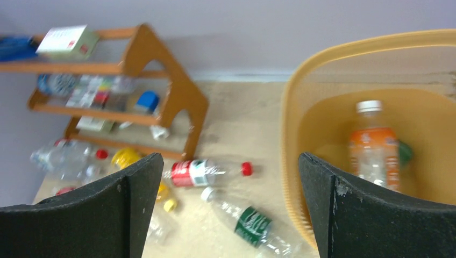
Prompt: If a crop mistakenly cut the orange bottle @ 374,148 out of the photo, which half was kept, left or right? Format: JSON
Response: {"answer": "left"}

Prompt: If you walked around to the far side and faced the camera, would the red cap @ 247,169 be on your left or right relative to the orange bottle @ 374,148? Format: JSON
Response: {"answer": "right"}

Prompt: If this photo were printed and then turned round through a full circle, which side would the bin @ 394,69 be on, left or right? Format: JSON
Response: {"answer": "right"}

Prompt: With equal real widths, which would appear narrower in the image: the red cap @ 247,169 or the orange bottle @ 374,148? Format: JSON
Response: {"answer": "the red cap"}

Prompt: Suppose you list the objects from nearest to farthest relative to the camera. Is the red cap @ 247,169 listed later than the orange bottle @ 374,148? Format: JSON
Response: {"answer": "yes"}

